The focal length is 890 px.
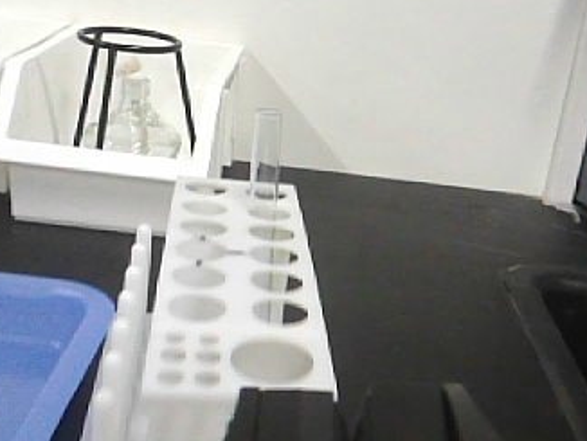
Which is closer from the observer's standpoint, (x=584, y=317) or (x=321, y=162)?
(x=584, y=317)

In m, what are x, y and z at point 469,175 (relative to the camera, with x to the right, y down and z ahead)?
(0.175, -0.045, 0.878)

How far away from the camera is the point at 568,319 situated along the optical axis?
0.68 metres

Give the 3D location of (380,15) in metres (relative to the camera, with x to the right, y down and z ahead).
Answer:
(0.081, -0.192, 0.826)

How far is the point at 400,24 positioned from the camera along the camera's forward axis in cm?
82.9

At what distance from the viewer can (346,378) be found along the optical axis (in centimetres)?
51.7

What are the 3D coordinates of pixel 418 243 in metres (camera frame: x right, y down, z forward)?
(0.103, 0.019, 0.727)

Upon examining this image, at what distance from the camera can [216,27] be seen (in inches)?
32.89

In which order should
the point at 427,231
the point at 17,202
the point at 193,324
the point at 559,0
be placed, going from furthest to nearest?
the point at 559,0, the point at 427,231, the point at 17,202, the point at 193,324

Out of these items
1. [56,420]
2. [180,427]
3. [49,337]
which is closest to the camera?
[180,427]

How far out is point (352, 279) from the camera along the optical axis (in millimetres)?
647

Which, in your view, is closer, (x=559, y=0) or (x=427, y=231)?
(x=427, y=231)

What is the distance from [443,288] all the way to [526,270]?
8.9cm

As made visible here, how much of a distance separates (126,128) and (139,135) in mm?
16

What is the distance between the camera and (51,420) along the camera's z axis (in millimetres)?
394

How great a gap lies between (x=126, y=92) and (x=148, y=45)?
68 mm

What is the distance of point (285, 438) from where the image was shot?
101mm

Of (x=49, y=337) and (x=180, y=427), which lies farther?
(x=49, y=337)

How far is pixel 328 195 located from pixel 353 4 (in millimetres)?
180

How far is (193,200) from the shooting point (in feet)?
1.59

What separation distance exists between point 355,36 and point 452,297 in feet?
1.01

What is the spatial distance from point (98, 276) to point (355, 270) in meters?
0.19

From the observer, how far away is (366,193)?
2.724 feet
